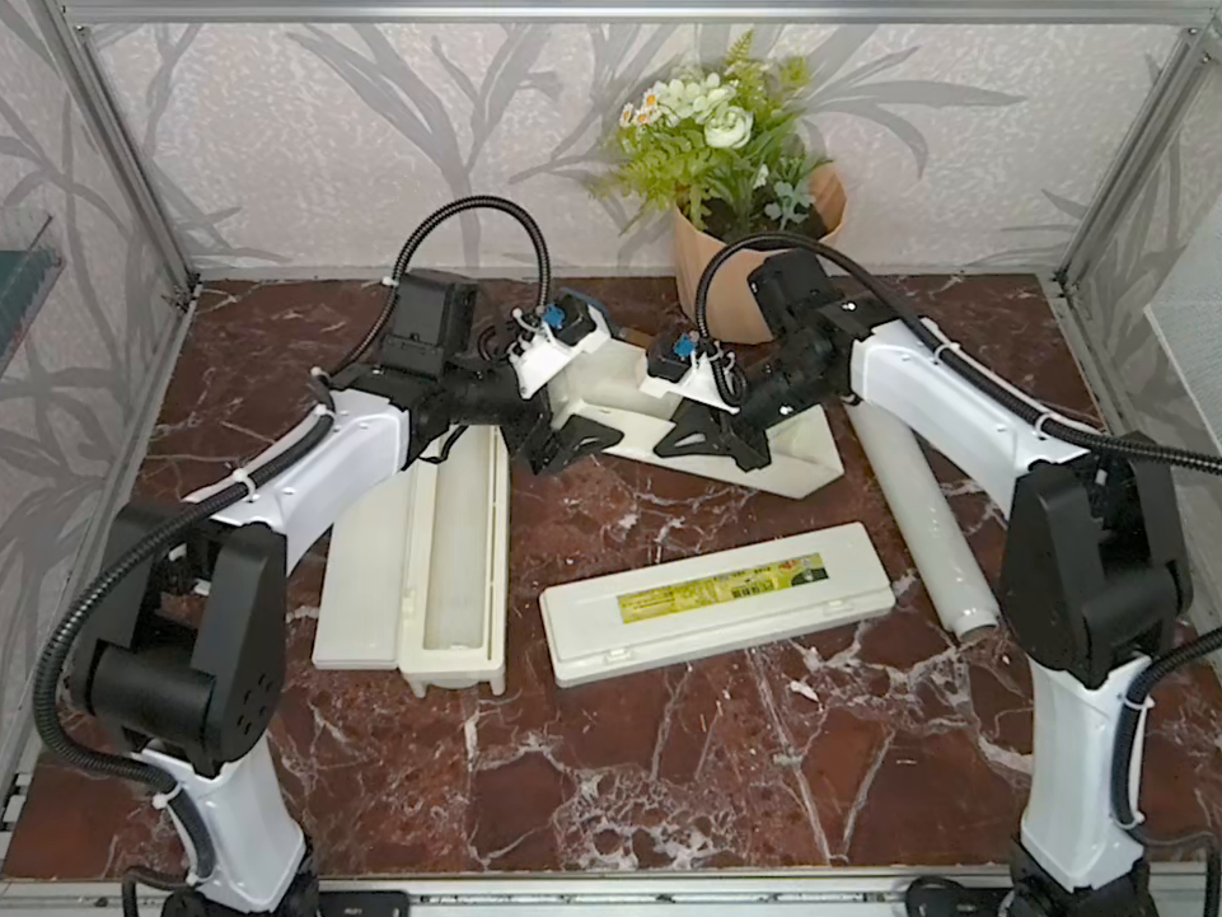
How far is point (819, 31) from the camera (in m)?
1.016
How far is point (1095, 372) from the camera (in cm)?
116.4
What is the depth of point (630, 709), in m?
0.876
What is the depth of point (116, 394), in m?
1.125
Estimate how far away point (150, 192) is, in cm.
113.3
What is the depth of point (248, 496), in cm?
53.5
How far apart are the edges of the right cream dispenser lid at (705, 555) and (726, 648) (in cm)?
9.2
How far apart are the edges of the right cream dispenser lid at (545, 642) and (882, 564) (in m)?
0.344
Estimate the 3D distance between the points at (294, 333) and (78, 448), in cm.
27.4
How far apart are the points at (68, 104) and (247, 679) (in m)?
0.791
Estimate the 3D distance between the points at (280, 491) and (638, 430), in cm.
38.5
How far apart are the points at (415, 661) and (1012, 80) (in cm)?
89.2
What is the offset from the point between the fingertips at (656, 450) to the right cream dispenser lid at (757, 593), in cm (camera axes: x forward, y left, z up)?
2.5, -10.0, -14.2
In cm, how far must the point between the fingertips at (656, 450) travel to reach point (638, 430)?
4.3
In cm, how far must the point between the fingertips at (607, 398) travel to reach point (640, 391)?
8.4
